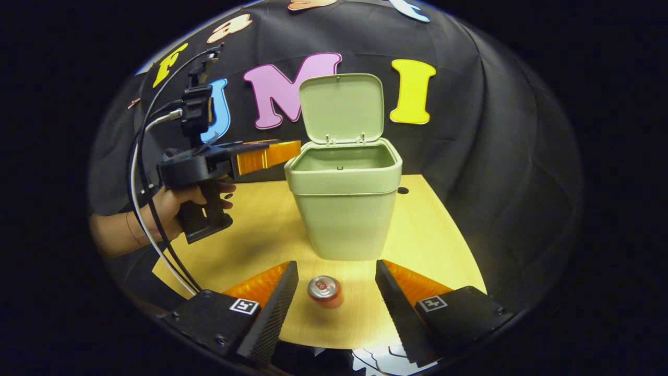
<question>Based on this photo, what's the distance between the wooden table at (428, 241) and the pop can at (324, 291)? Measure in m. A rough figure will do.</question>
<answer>Approx. 0.33 meters</answer>
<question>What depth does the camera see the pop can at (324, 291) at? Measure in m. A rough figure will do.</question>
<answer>Approx. 0.22 meters</answer>
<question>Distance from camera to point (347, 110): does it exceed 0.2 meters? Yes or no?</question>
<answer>Yes</answer>
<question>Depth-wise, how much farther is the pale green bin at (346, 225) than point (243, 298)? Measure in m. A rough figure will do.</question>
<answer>Approx. 0.23 meters</answer>
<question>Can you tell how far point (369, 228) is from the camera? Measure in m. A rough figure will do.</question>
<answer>Approx. 0.30 meters</answer>
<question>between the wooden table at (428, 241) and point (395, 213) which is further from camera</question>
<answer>Point (395, 213)</answer>
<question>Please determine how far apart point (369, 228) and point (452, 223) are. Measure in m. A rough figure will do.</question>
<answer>Approx. 0.34 meters</answer>
